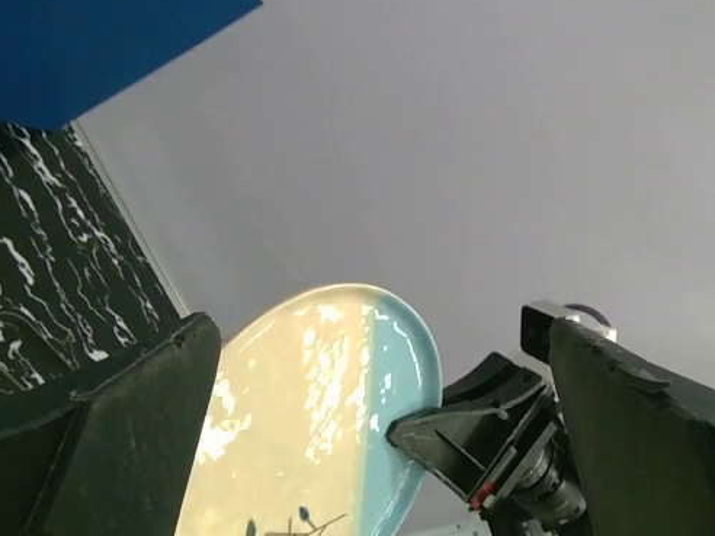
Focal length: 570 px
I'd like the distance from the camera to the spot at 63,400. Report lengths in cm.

8.7 cm.

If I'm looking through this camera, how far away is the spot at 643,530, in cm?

Estimated at 9.4 cm.

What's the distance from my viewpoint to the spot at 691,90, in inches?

That's 28.3 in.

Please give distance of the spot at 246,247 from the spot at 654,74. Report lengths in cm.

They're about 62.5 cm apart.

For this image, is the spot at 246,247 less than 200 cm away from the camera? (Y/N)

Y.

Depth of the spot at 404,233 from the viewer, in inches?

32.6 in or so.

